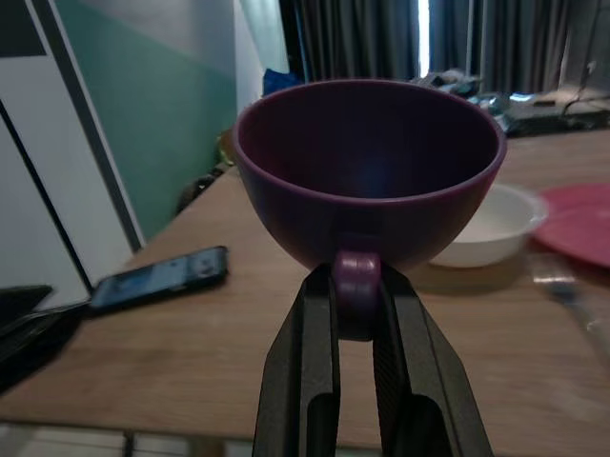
the surface at (x=92, y=415) vs the cup at (x=371, y=171) closest:
The cup at (x=371, y=171).
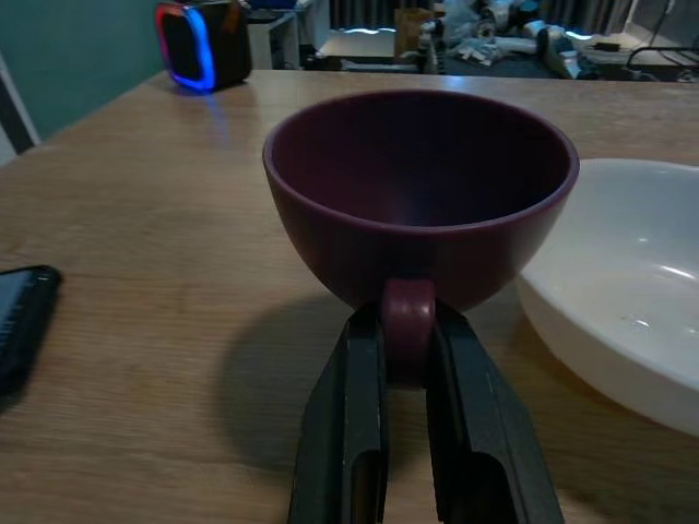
the surface at (x=197, y=437) vs the surface at (x=451, y=407) closest:
The surface at (x=451, y=407).
